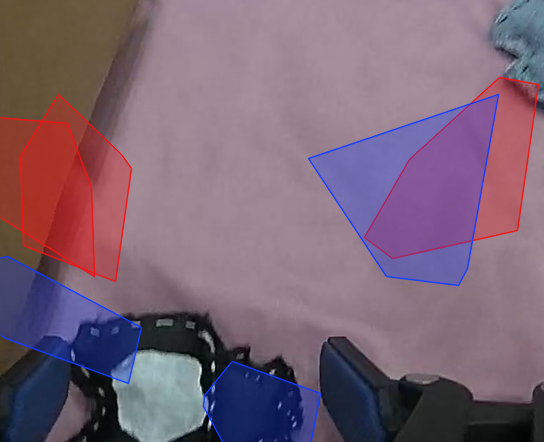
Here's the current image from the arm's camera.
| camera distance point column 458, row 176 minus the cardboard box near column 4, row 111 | 2.5 in |
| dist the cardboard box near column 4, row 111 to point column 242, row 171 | 3.4 in |
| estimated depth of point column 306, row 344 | 7.3 in |
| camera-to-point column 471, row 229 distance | 8.1 in |
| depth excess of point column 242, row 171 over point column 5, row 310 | 2.0 in |
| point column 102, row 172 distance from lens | 8.3 in |
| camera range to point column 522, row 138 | 8.8 in |
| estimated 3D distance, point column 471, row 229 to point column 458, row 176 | 0.8 in |
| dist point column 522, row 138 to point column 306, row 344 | 4.5 in |
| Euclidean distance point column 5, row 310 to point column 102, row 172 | 2.6 in |
